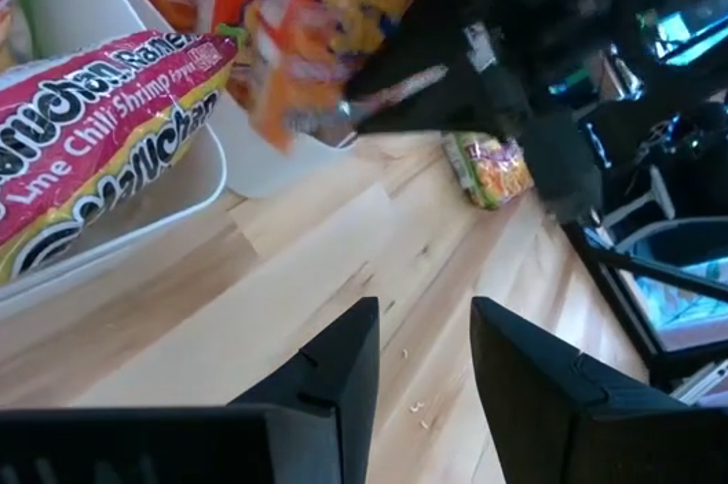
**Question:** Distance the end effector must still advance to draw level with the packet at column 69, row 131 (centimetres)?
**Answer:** 1.9 cm

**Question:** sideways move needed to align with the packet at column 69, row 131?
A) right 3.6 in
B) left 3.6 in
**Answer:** B

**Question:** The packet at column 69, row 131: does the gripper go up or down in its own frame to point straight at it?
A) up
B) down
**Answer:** A

